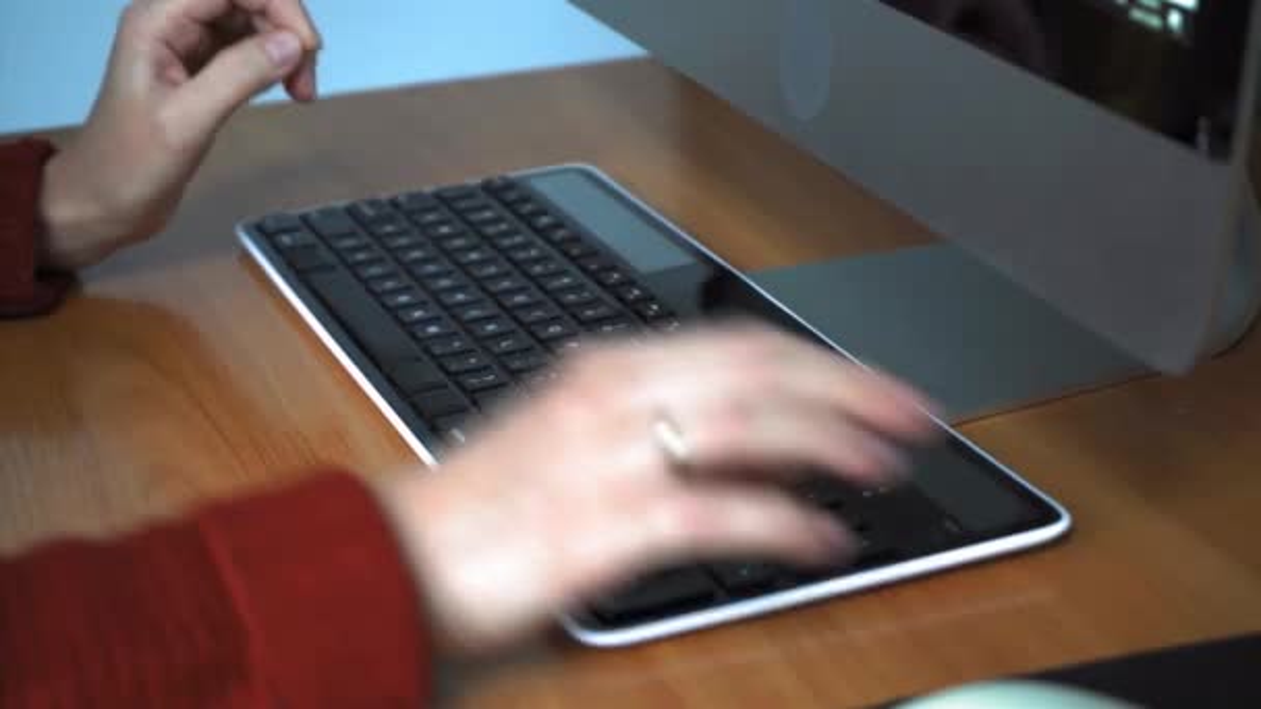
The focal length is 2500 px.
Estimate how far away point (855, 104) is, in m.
0.90
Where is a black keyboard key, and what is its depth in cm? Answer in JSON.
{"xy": [658, 596], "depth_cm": 75.6}
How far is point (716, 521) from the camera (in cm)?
74.4
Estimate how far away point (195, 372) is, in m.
0.95
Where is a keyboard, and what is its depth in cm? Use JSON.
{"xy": [505, 336], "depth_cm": 91.2}
